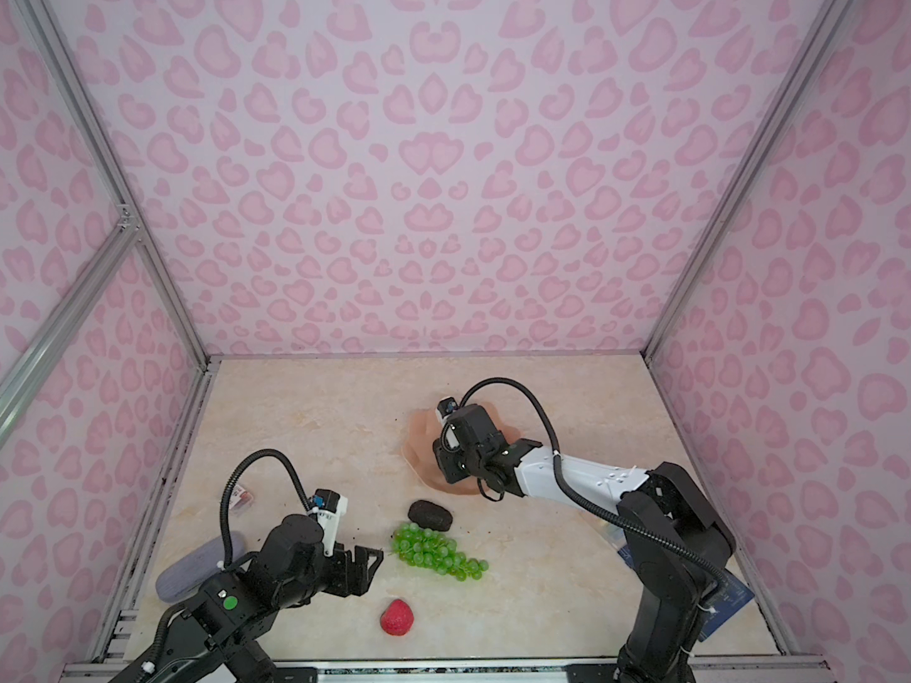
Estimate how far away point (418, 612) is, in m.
0.83
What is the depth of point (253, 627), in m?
0.54
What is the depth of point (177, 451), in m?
1.10
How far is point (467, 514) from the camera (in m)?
0.95
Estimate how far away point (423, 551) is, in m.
0.86
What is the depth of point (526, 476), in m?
0.65
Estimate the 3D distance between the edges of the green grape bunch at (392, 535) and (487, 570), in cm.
18.3
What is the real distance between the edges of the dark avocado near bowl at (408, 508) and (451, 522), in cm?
8.7
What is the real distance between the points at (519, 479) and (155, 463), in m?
0.83
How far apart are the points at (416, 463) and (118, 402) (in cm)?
61.3
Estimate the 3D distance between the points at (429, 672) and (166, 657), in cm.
44.8
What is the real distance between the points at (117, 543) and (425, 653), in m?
0.64
